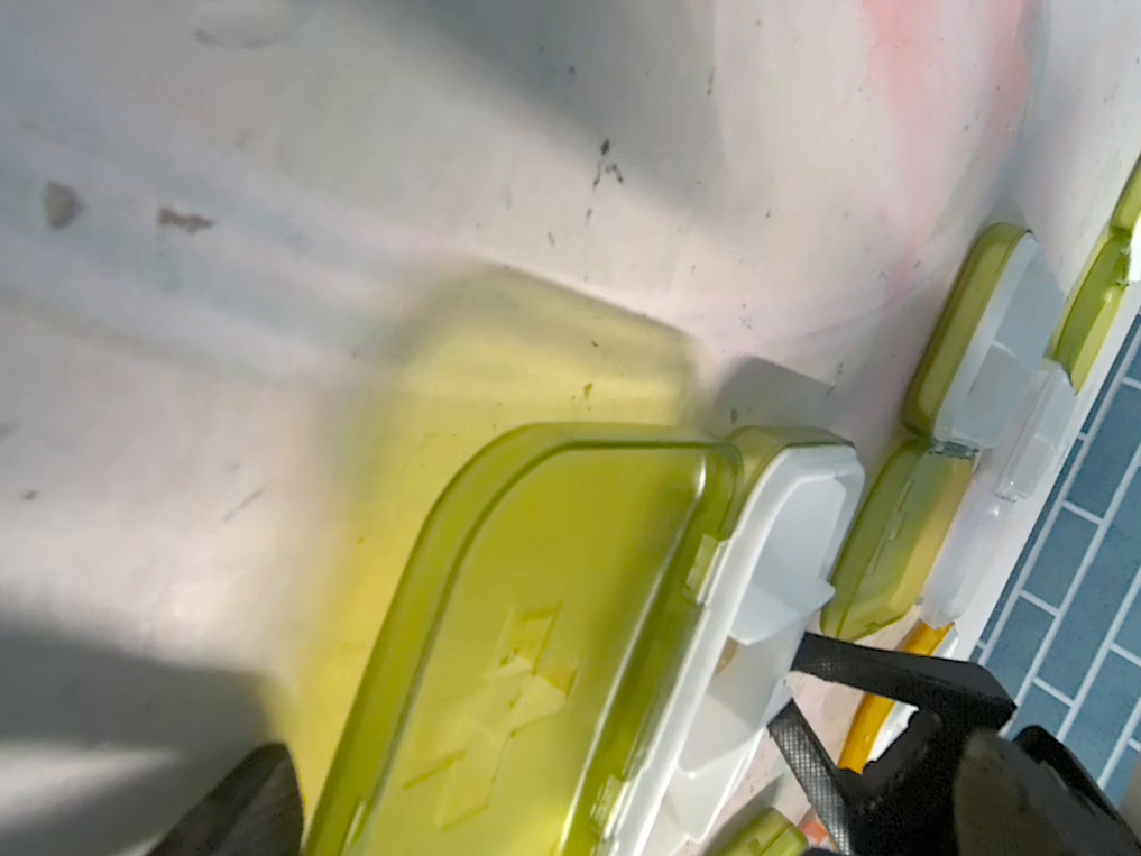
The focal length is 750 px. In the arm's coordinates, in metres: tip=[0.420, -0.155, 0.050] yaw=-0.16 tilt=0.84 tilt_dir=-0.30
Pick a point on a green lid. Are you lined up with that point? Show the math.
Green lid: pixel (545, 603)
Where the gripper would land if lowered vertically: (499, 624)
Offset right in the image ≈ 0.009 m
Offset up in the image ≈ -0.004 m
Image right, in the arm's axes = (cos(yaw), sin(yaw)) = (cos(-0.16), sin(-0.16)) = (0.987, -0.159)
Image up, in the arm's axes = (-sin(yaw), cos(yaw)) = (0.159, 0.987)
Move = offset right · image right + offset up · image up = 0.009 · (0.987, -0.159) + (-0.004) · (0.159, 0.987) = (0.008, -0.005) m
Goal = tip + move = (0.420, -0.155) + (0.008, -0.005) = (0.428, -0.160) m
Length of the move = √(0.008² + (-0.005)²) = 0.009 m
Lined up (within 0.02 m)? 0.009 < 0.02, so yes
